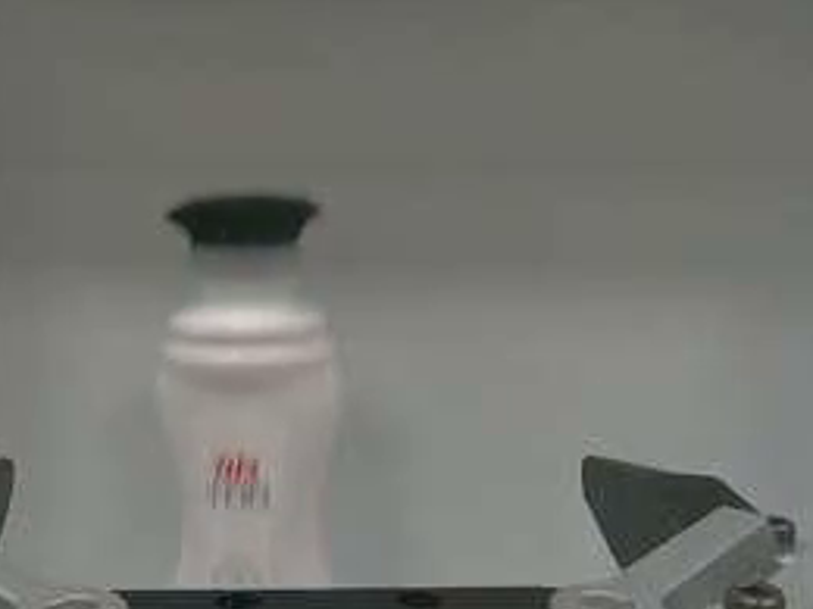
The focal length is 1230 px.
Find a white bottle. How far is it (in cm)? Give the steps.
Pixel: (248, 388)
Endpoints: (161, 393), (336, 393)
Apparent size = 336 − 161 = 175 px
Real size ≈ 4.1 cm
Distance from the camera = focal length × real size / apparent size = 1230 × 4.1 / 175 = 28.8 cm
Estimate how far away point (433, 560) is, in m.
0.348
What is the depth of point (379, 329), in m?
0.350
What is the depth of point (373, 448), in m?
0.350
